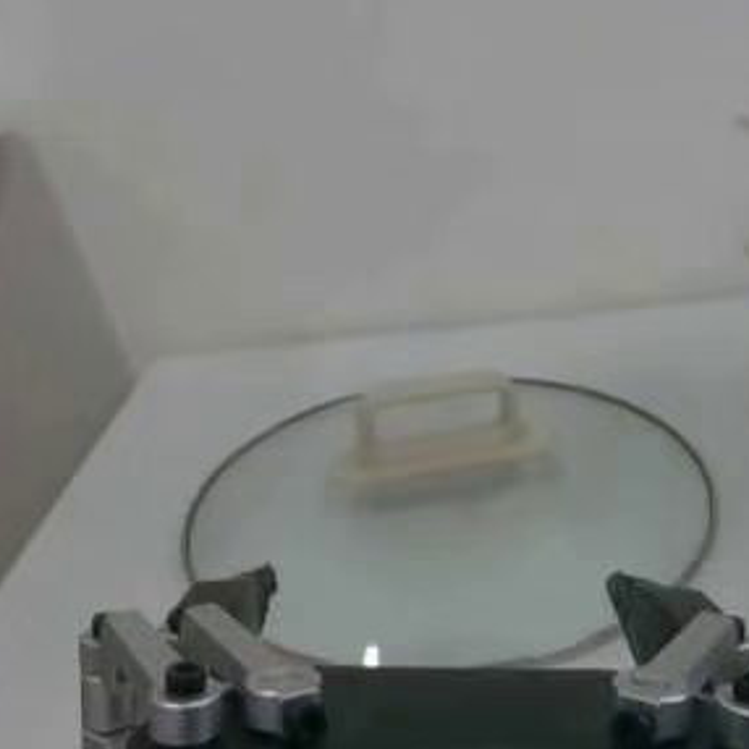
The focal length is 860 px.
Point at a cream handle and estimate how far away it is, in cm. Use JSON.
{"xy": [493, 443], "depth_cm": 45.8}
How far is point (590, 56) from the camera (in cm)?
61.7
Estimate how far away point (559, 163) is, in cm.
64.9
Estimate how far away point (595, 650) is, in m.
0.351
